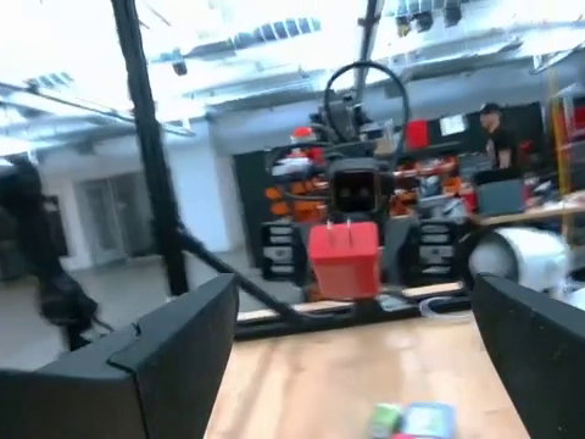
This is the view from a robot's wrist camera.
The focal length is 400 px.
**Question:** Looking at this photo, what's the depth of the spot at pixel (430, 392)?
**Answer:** 0.47 metres

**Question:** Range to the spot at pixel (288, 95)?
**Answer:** 4.74 metres

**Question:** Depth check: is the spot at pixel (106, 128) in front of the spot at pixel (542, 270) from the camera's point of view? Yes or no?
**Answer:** No

